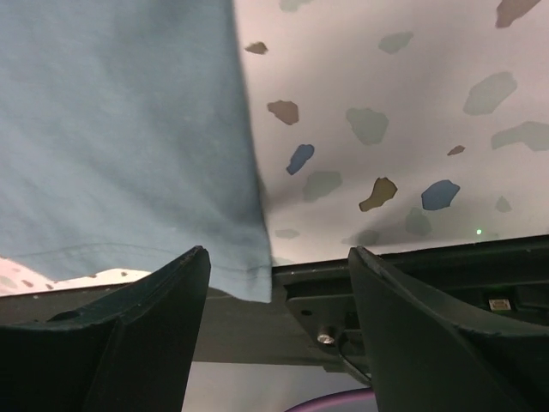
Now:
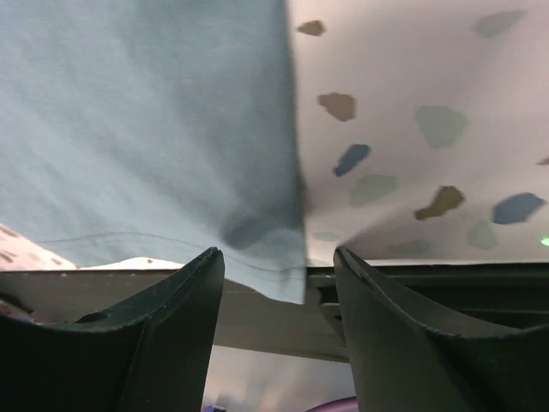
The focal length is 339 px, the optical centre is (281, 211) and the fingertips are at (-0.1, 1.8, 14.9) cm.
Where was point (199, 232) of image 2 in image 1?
[171, 238]
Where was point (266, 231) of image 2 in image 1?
[232, 231]
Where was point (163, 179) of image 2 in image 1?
[136, 187]
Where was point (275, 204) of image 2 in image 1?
[238, 205]
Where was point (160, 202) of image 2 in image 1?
[135, 209]
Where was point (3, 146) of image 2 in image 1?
out of view
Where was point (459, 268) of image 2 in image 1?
[405, 255]
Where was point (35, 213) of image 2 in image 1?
[10, 227]
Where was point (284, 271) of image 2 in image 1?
[251, 270]
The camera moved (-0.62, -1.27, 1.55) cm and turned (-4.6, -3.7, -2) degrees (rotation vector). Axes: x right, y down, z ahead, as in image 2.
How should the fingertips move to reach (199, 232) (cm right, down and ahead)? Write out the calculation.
Match in image 1: (171, 238)
Lens distortion: small
With the camera's turn undone = (171, 238) rotated by (4.6, 3.7, 2) degrees = (195, 207)
Parallax in y = 207 − 232 = -25 px
Pixels from centre = 207 − 211 = -4 px
Depth = (focal length × move down − pixels from centre × move ahead) ÷ parallax = (339 × (-1.27) − (-4) × 1.55) ÷ (-25) = (-430.53 − (-6.2)) ÷ (-25) = -424.33 ÷ (-25) = 17.0 cm
Right of the camera = (x − centre x) × depth ÷ focal length = (199 − 281) × 17.0 ÷ 339 = -4.1 cm
Down from the camera = (y − centre y) × depth ÷ focal length = (232 − 211) × 17.0 ÷ 339 = 1.1 cm
Offset = (right, down, depth) − fingertips = (-4.1, 1.1, 17.0) − (-0.1, 1.8, 14.9) = (-4.0, -0.7, 2.1) cm
Between the fingers? no
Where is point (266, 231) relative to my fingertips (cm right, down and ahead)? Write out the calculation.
Match in image 1: (232, 231)
Lens distortion: small
With the camera's turn undone = (232, 231) rotated by (4.6, 3.7, 2) degrees = (254, 202)
Parallax in y = 202 − 231 = -29 px
Pixels from centre = 202 − 211 = -9 px
Depth = (focal length × move down − pixels from centre × move ahead) ÷ parallax = (339 × (-1.27) − (-9) × 1.55) ÷ (-29) = (-430.53 − (-13.95)) ÷ (-29) = -416.58 ÷ (-29) = 14.4 cm
Right of the camera = (x − centre x) × depth ÷ focal length = (266 − 281) × 14.4 ÷ 339 = -0.6 cm
Down from the camera = (y − centre y) × depth ÷ focal length = (231 − 211) × 14.4 ÷ 339 = 0.8 cm
Offset = (right, down, depth) − fingertips = (-0.6, 0.8, 14.4) − (-0.1, 1.8, 14.9) = (-0.5, -1.0, -0.5) cm
Between the fingers? maybe
